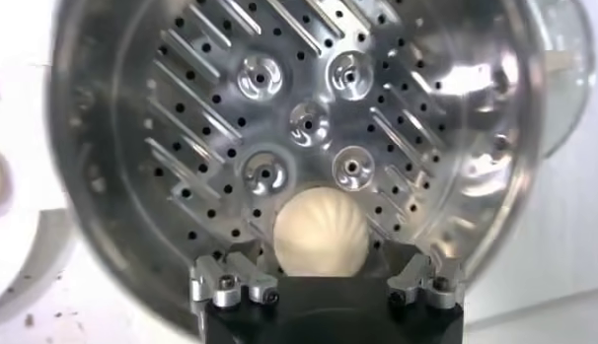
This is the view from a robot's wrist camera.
Q: Measured from the camera, is the spot at pixel (164, 112) farther than the spot at pixel (550, 167)? Write 1 for yes and 0 for no.
A: 0
Q: Measured from the camera, is the spot at pixel (148, 71) farther than the spot at pixel (424, 54)? Write 1 for yes and 0 for no.
A: 0
Q: Quick one: depth of the spot at pixel (340, 137)?
A: roughly 27.5 centimetres
Q: Estimate the camera's range to the spot at pixel (206, 48).
A: roughly 24.5 centimetres
